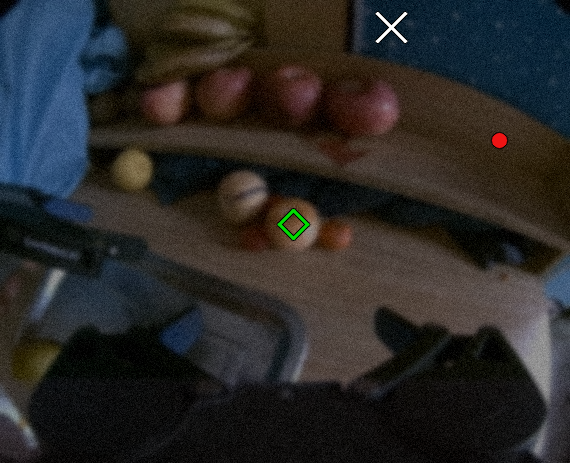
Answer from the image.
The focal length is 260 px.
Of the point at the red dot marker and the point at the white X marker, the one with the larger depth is the point at the red dot marker.
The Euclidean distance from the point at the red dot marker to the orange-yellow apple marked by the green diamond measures 25.8 centimetres.
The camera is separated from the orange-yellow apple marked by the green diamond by 22.6 centimetres.
